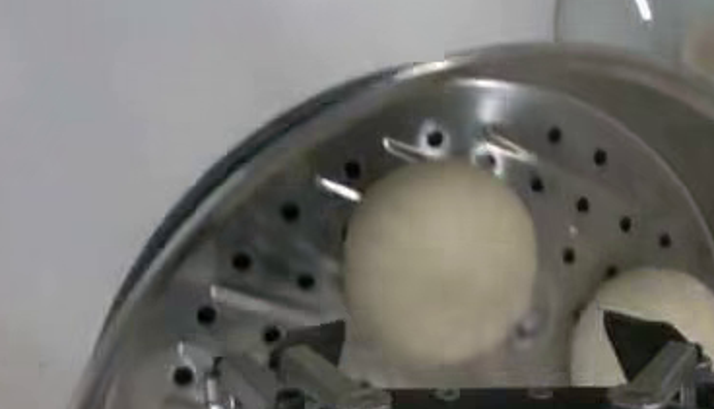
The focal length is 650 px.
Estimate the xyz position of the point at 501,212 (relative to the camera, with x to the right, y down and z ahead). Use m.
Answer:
(0.053, 0.003, 0.227)

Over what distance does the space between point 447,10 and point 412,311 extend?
0.249 metres

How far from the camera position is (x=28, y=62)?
366 mm

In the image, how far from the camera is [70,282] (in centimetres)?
37.9

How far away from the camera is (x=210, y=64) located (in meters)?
0.383

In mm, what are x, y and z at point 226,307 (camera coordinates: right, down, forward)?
(-46, 37, 244)

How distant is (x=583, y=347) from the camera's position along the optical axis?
0.267 m

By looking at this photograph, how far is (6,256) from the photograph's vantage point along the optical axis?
0.372m

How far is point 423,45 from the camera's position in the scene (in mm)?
406

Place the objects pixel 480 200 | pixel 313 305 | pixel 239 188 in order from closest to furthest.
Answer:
pixel 239 188 < pixel 480 200 < pixel 313 305

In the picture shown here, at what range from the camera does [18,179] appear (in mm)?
370

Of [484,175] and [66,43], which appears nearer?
[484,175]

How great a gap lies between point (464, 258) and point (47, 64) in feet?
0.875

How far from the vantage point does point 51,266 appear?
377mm

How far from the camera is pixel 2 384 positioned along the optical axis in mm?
378

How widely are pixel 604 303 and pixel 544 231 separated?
4.0cm

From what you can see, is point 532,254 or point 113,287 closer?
point 532,254

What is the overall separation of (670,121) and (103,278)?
0.308 metres

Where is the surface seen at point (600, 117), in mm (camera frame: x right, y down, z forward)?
(105, -38, 265)

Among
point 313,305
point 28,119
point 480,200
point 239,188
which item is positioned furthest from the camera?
point 28,119

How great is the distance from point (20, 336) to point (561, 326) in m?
0.287

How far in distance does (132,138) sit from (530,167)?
0.229 m

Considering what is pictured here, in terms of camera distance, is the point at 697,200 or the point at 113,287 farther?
the point at 113,287
